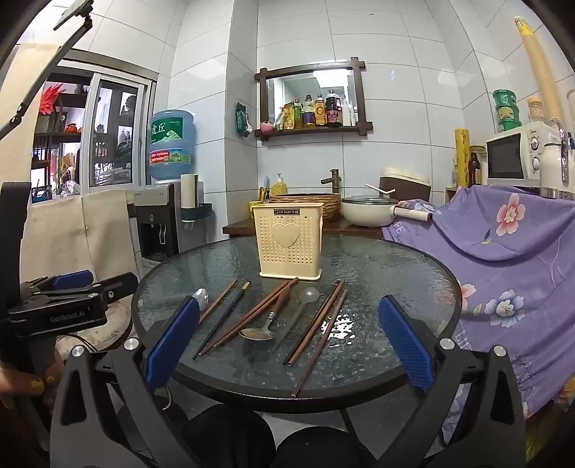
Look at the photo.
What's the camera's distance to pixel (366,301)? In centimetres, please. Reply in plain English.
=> Measured from the camera, pixel (366,301) is 35.9 cm away.
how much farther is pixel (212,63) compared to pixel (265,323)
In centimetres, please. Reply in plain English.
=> Depth-wise, pixel (212,63) exceeds pixel (265,323) by 71.2 cm.
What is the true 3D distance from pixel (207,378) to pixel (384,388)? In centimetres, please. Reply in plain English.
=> Pixel (384,388) lies at a distance from pixel (207,378) of about 19.1 cm.
